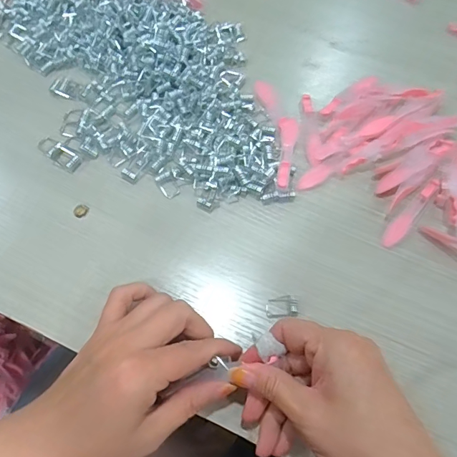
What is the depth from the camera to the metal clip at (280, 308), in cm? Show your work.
Edge pixels: (265, 307), (298, 307)
Physical size parallel to the image plane ≈ 2.4 cm
Size in the image = 298 − 265 = 33 px
Focal length ≈ 420 px
Depth = focal length × physical size / size in the image = 420 × 2.4 / 33 = 30.5 cm
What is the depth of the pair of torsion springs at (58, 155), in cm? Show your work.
Edge pixels: (40, 141), (80, 166)
Physical size parallel to the image plane ≈ 4.0 cm
Size in the image = √((80 − 40)² + (166 − 141)²) = 47 px
Depth = focal length × physical size / size in the image = 420 × 4.0 / 47 = 35.7 cm
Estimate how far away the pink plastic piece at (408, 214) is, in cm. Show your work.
Edge pixels: (440, 181), (383, 245)
Physical size parallel to the image plane ≈ 7.0 cm
Size in the image = √((440 − 383)² + (245 − 181)²) = 86 px
Depth = focal length × physical size / size in the image = 420 × 7.0 / 86 = 34.2 cm
